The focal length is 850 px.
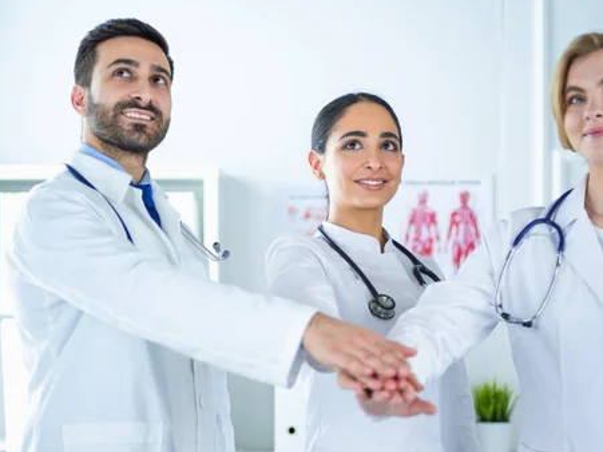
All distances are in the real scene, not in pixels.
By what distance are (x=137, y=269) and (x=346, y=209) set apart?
64cm

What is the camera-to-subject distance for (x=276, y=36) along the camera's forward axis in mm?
3668

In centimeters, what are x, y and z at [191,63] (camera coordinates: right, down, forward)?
(-48, -71, 370)

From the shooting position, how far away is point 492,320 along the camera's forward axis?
5.74 ft

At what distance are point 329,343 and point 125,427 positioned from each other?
44 cm

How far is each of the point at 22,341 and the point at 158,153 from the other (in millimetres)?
2094

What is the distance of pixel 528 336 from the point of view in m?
1.60

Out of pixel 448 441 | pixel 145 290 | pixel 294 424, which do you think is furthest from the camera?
pixel 294 424

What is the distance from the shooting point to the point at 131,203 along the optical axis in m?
1.78

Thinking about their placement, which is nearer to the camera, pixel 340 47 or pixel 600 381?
pixel 600 381

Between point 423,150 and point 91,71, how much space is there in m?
2.01

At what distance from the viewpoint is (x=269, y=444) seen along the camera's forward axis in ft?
11.7

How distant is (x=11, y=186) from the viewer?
11.5 feet

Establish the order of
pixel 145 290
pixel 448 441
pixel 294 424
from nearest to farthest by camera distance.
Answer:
1. pixel 145 290
2. pixel 448 441
3. pixel 294 424

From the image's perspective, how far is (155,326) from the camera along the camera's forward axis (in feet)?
4.62

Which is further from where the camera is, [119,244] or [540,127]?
[540,127]

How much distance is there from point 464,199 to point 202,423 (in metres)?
2.12

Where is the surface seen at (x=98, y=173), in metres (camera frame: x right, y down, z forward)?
(-0.41, -0.11, 1.73)

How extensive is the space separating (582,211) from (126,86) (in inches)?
38.0

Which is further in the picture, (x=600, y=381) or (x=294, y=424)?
(x=294, y=424)

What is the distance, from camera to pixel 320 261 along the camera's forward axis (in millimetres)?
1821

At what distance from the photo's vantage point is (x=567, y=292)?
157cm

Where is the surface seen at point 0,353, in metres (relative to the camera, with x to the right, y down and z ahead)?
(-1.26, 0.53, 3.59)
